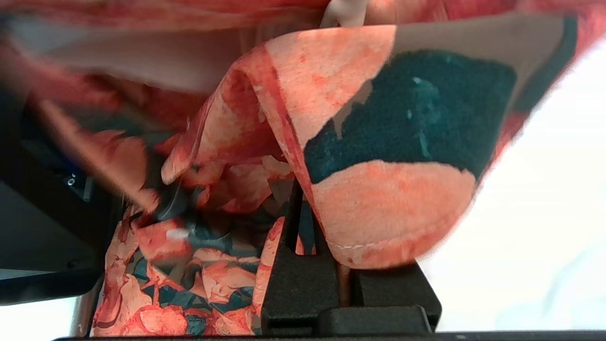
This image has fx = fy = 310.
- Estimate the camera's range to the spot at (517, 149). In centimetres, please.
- Close to 36.6 cm.
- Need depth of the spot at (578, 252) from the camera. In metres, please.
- Approximately 0.308 m.
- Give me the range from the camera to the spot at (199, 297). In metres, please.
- 0.332 m or so.
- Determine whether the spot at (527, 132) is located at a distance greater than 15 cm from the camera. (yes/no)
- Yes.
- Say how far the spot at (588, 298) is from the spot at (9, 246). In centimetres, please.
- My estimate is 58.7 cm.
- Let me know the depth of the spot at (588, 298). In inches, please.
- The depth is 11.3 in.
